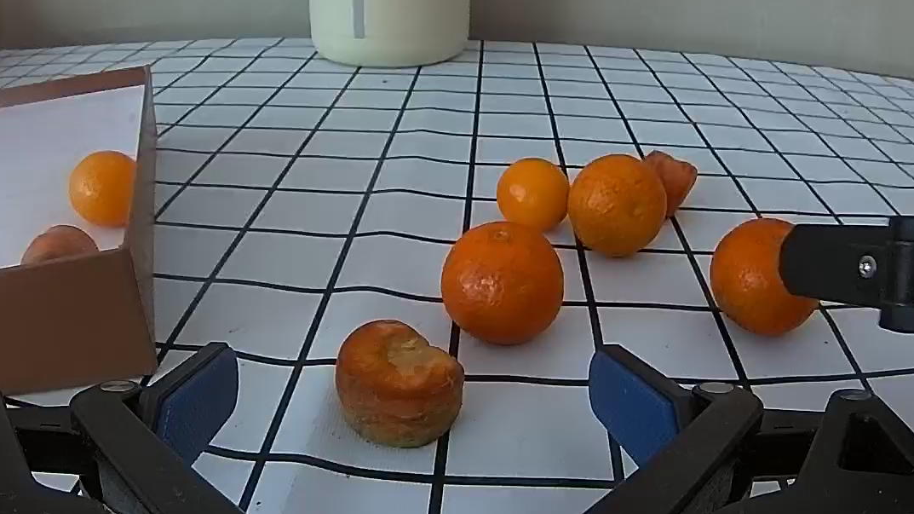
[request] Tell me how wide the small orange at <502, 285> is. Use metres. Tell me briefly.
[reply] Roughly 0.038 meters.
